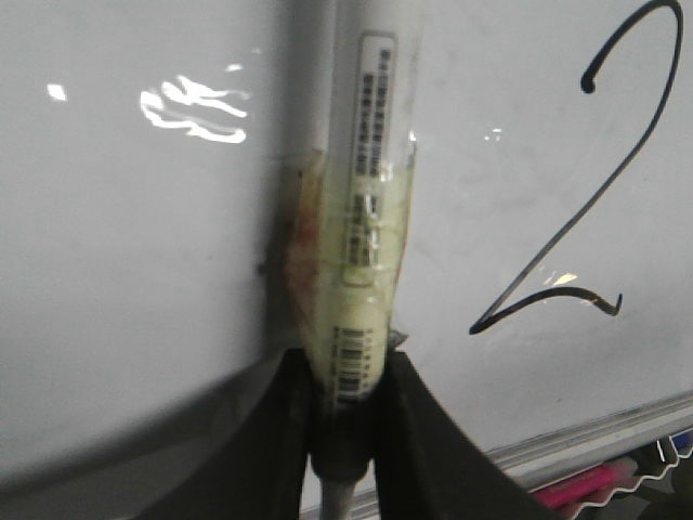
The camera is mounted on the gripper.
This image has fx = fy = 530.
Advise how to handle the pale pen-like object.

Grip it firmly around the barrel and press its tip only lightly against a surface.

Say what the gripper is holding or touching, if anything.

The dark gripper appears to be holding a pale, pen-like object with dark printing on its side.

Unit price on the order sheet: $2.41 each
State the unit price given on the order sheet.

The unit price is $2.41 each.

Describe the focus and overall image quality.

Soft and somewhat blurry, with bright glare spots.

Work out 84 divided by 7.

It is 12.

Depth estimate for the whiteboard seen at x=130, y=272, please. Use centimetres.

10 cm

